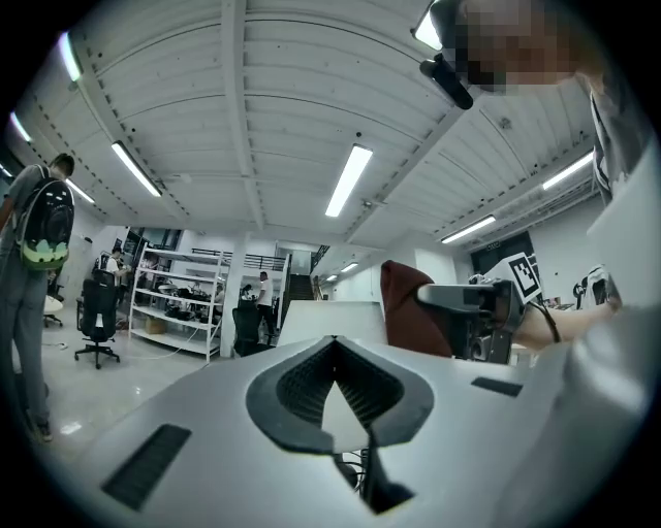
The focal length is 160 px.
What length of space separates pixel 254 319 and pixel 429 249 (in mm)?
3874

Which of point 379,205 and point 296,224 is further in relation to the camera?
point 296,224

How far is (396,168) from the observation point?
1.847m

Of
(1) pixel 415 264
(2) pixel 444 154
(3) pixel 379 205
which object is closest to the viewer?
(2) pixel 444 154

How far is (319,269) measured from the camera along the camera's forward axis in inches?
213.01

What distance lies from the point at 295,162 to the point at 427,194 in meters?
2.124

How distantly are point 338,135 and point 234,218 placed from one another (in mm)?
2839

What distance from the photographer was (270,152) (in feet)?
5.490

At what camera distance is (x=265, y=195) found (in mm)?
2488

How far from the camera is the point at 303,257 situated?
601.9cm

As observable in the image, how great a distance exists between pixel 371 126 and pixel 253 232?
120.57 inches

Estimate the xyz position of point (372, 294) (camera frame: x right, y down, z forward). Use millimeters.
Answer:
(1256, 981, 4514)

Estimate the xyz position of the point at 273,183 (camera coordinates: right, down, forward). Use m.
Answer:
(-0.847, -1.172, 2.080)

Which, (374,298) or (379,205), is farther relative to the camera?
(374,298)

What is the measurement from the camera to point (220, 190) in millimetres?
2268

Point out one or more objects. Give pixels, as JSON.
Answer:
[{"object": "cloth", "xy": [412, 309]}]

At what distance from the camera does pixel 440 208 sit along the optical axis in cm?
253.6

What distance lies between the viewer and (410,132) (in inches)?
52.01
